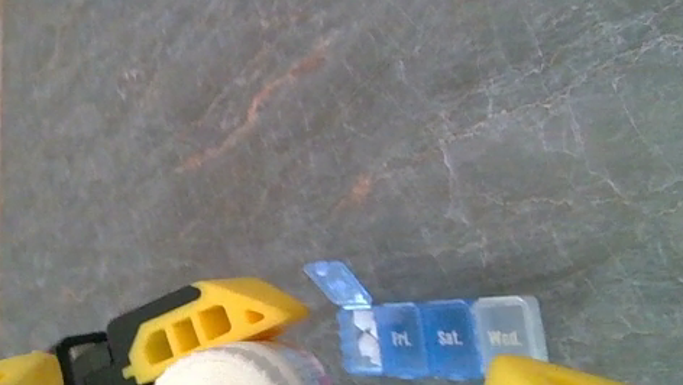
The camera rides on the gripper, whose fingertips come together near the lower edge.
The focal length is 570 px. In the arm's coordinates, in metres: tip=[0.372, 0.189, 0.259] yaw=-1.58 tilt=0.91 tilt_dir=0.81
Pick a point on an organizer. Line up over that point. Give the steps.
Organizer: at (440, 336)
Spot straight below the gripper: (616, 284)
Error right in the picture ≈ -0.079 m
Error up in the picture ≈ -0.030 m
Picture right, in the arm's axes = (cos(yaw), sin(yaw)) = (cos(-1.58), sin(-1.58)) = (-0.009, -1.000)
Picture up, in the arm's axes = (-sin(yaw), cos(yaw)) = (1.000, -0.009)
Move = error right × picture right + error up × picture up = -0.079 × (-0.009, -1.000) + (-0.030) × (1.000, -0.009) = (-0.029, 0.079) m
Goal = tip + move = (0.372, 0.189) + (-0.029, 0.079) = (0.343, 0.268) m
Length of the move = √((-0.029)² + 0.079²) = 0.084 m
Lined up before moving (within 0.02 m)? 0.084 ≥ 0.02, so no
